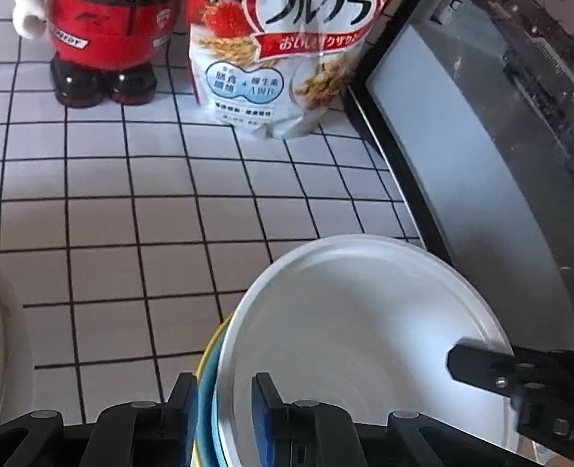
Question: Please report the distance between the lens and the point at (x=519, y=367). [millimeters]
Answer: Approximately 168 mm.

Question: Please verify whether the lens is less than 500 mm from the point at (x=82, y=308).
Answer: Yes

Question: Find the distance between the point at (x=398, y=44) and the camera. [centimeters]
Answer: About 40.7 cm.

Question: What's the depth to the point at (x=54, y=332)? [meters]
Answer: Its depth is about 0.240 m.

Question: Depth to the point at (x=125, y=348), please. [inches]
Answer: About 10.0 in from the camera.

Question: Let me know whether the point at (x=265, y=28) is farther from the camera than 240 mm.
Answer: Yes

